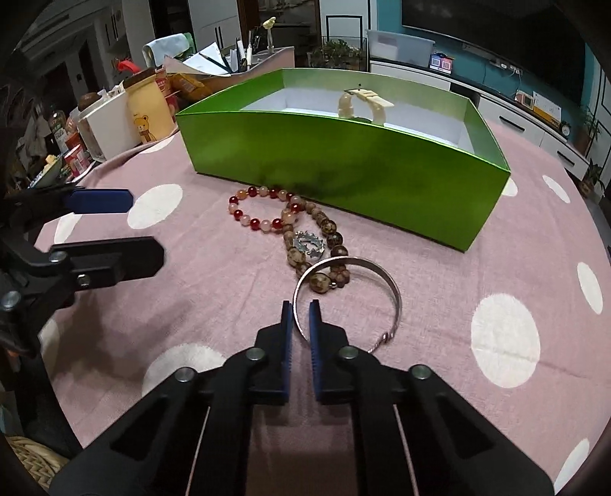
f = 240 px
**Question:** ok so the surface at (283, 238) and the surface at (433, 279), which one is further away from the camera in this shot
**Answer:** the surface at (283, 238)

**Question:** Give me the range from the camera to the surface at (257, 256). Roughly is fine. Say it as you would aloud.
**Answer:** sixteen centimetres

**Question:** Next: depth of the surface at (159, 97) minus depth of the surface at (404, 280). Roughly is fine. Say it as you would aloud.
**Answer:** fifteen centimetres

**Question:** The surface at (445, 163) or the surface at (500, 240), farther from camera?
**Answer:** the surface at (500, 240)

